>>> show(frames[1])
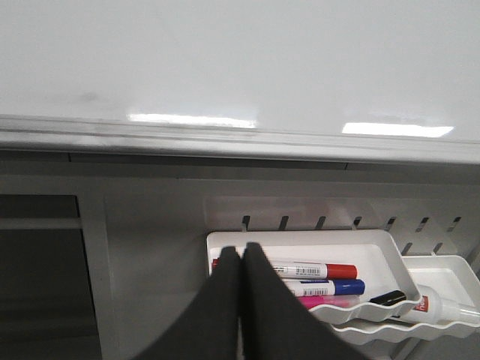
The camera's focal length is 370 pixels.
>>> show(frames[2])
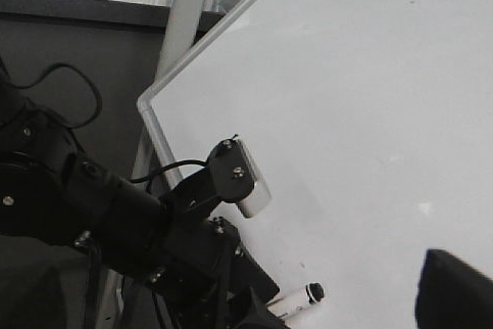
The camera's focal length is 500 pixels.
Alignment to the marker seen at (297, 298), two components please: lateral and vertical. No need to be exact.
Slide 46 mm right and 185 mm down.
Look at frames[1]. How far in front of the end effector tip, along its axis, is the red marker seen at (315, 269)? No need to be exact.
213 mm more.
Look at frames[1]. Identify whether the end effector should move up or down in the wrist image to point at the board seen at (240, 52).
In the picture, up.
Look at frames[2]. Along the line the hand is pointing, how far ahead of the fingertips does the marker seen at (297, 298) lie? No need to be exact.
I'd say 246 mm.
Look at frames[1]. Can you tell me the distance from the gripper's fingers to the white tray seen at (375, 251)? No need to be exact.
330 mm in a straight line.
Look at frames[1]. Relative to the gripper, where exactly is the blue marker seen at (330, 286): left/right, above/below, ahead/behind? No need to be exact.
Travel 87 mm right, 160 mm down and 197 mm forward.
